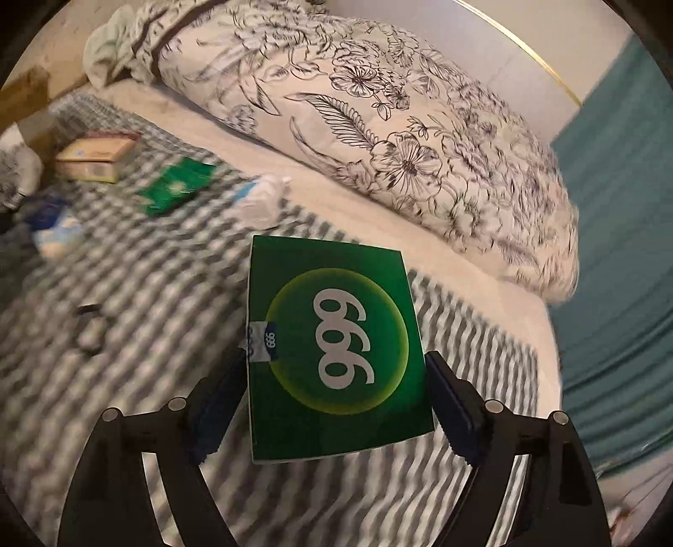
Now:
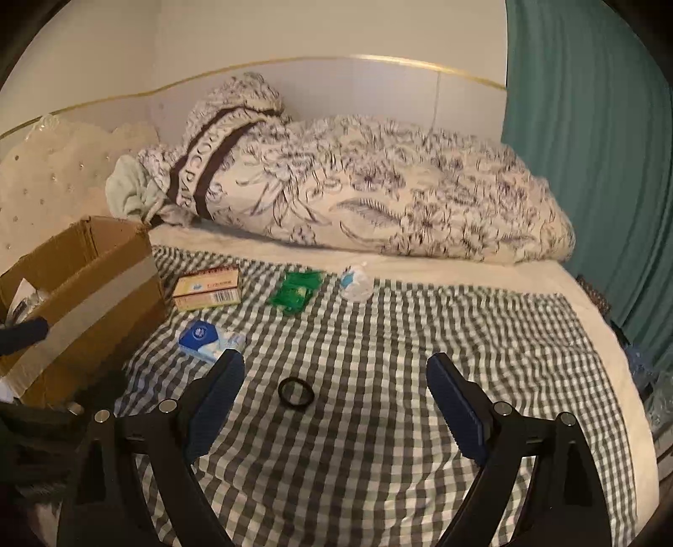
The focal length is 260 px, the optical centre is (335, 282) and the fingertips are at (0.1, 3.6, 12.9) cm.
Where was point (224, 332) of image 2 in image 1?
[70, 217]
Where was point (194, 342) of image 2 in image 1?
[36, 223]
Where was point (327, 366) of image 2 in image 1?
[141, 309]
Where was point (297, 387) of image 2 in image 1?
[92, 324]
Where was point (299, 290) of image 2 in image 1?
[174, 185]
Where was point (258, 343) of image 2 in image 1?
[96, 243]
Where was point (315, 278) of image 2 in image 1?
[203, 174]
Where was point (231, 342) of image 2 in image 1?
[64, 233]
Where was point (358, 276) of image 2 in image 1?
[260, 192]
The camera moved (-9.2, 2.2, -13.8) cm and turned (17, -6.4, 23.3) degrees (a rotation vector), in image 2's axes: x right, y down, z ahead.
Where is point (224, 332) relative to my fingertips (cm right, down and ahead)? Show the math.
In image 1: (70, 217)
Lens distortion: too large to triangulate
Depth by eye ≈ 29.7 cm
Right of the camera ≈ -13.8 cm
Down from the camera ≈ 6.2 cm
From the fingertips = (right, down, depth) − fingertips = (-13.8, 6.2, 29.7) − (0.1, 3.6, 12.9) = (-13.9, 2.6, 16.8) cm
Would the fingertips close on that exact spot? no
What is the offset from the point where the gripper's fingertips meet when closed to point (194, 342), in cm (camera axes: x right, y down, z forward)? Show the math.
In image 1: (36, 223)
Lens distortion: too large to triangulate
Depth by eye ≈ 27.0 cm
Right of the camera ≈ -16.7 cm
Down from the camera ≈ 7.2 cm
From the fingertips = (right, down, depth) − fingertips = (-16.7, 7.2, 27.0) − (0.1, 3.6, 12.9) = (-16.8, 3.6, 14.1) cm
Would the fingertips close on that exact spot? no
